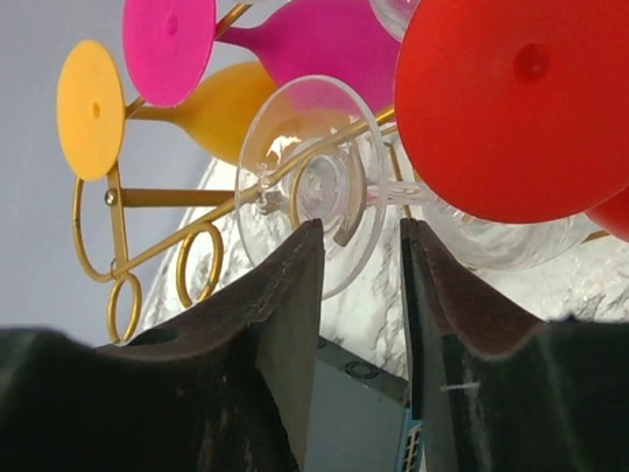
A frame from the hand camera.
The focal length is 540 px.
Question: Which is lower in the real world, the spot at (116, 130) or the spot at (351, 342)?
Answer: spot at (351, 342)

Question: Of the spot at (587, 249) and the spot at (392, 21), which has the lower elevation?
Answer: spot at (587, 249)

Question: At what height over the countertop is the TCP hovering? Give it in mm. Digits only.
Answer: 349

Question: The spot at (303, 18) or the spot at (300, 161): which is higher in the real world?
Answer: spot at (300, 161)

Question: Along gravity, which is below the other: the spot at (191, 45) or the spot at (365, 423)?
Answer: spot at (365, 423)

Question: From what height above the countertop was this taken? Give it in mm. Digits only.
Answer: 462

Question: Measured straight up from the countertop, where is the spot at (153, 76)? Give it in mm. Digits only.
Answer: 336

